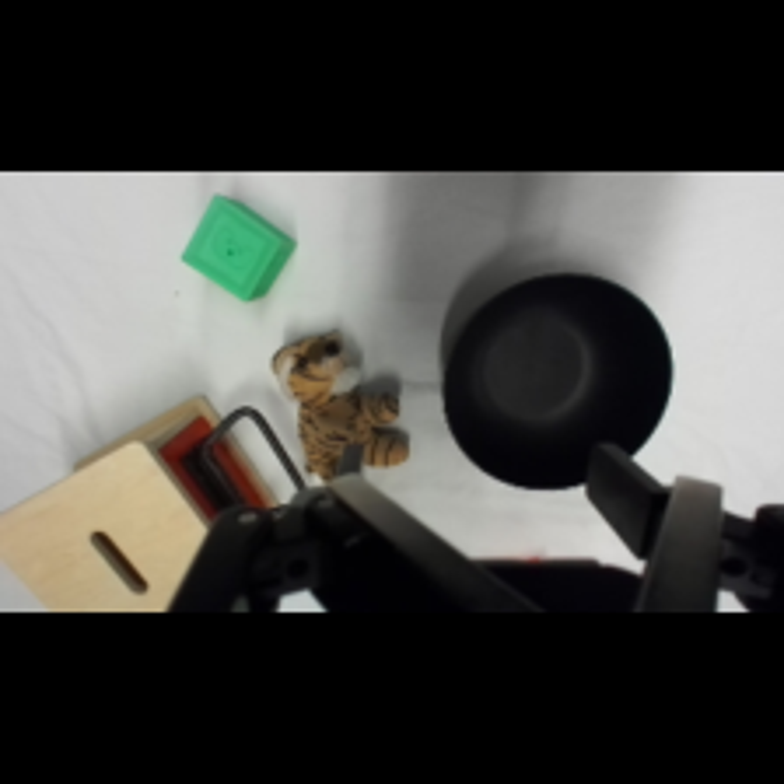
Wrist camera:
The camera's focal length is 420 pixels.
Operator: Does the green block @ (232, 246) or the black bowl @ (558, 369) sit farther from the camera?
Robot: That's the black bowl.
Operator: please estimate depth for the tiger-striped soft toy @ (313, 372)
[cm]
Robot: The tiger-striped soft toy @ (313, 372) sits about 34.8 cm away.
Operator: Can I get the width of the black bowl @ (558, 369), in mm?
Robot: That'd be about 177 mm.
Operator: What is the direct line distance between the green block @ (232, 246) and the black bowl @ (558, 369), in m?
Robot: Around 0.296 m, point to point.
